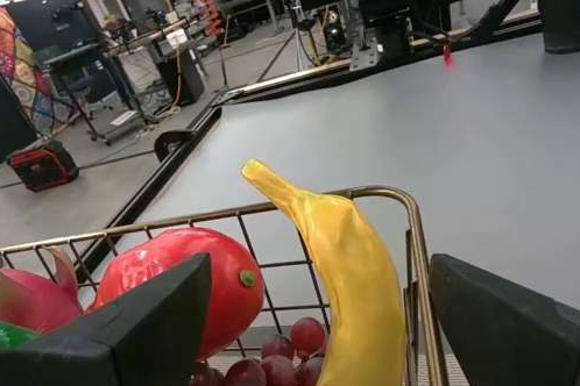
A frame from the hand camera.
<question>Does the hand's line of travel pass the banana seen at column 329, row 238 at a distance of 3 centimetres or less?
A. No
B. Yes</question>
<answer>B. Yes</answer>
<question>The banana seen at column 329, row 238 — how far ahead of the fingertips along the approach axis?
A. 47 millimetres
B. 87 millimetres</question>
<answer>A. 47 millimetres</answer>
